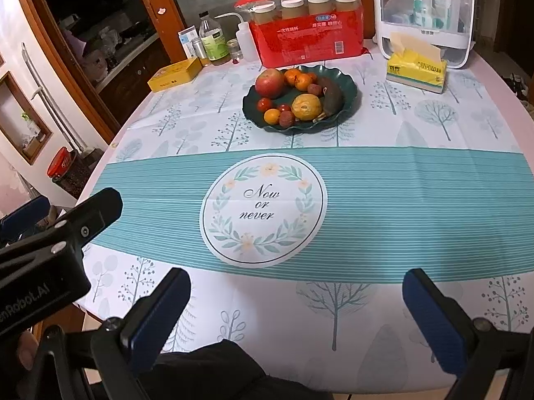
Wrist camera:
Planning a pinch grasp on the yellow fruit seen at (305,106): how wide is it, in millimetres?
Around 52 millimetres across.

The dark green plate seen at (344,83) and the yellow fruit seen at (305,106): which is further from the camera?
The dark green plate, I'd say.

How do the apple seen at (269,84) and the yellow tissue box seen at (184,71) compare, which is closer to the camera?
I'd say the apple.

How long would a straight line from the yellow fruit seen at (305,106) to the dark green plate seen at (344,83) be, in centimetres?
It's about 14.3 centimetres.

